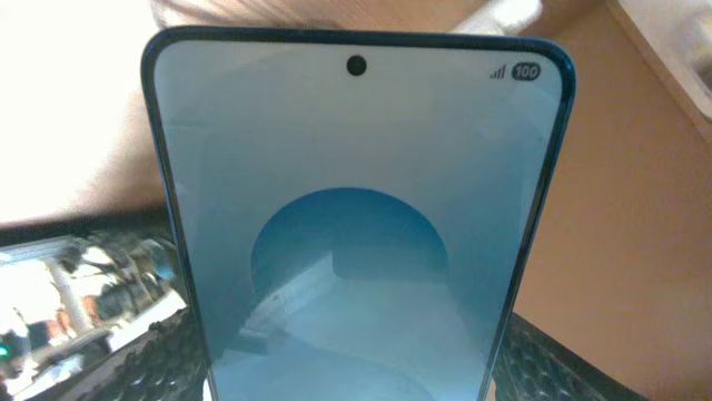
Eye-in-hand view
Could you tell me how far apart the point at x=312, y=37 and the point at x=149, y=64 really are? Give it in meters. Approximately 0.029 meters.
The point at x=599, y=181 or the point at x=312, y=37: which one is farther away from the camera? The point at x=599, y=181.
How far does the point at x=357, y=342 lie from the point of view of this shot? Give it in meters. Approximately 0.087 meters.
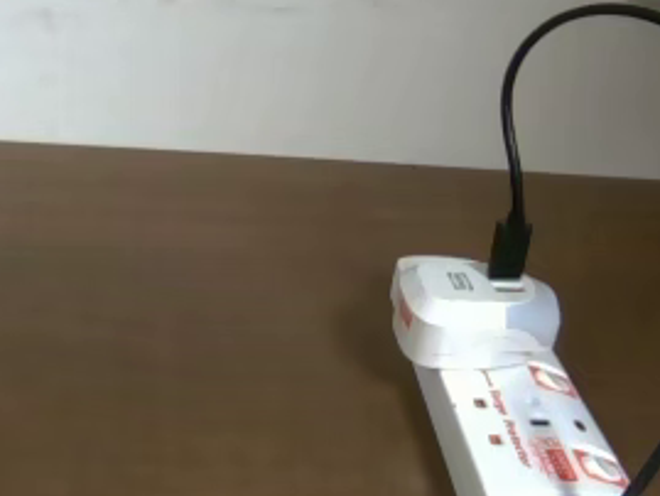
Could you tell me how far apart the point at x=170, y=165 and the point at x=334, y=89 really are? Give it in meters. Approximately 0.136 meters.
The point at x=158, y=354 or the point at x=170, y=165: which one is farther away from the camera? The point at x=170, y=165.
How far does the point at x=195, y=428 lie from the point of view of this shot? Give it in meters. Approximately 0.351 meters.
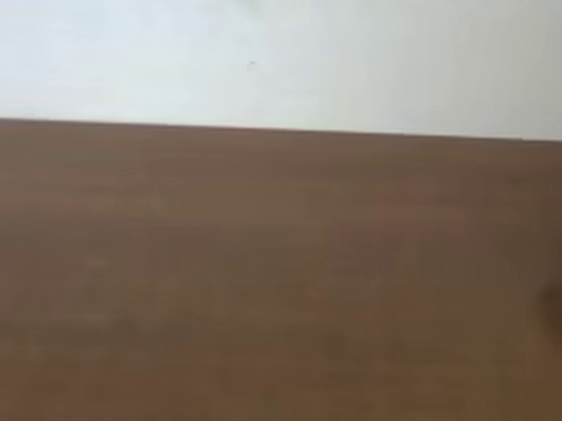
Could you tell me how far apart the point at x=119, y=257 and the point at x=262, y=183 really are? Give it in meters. Approximately 0.117 meters.
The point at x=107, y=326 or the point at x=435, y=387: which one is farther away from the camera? The point at x=107, y=326.
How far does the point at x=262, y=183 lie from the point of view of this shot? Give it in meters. Approximately 0.554 meters.
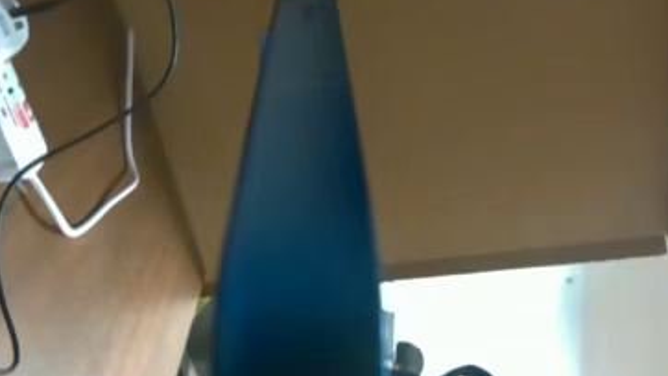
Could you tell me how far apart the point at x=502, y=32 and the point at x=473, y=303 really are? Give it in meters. Approximately 2.450 meters.
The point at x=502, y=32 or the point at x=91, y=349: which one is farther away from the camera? The point at x=502, y=32.
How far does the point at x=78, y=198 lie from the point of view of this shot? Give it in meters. Approximately 0.645 meters.
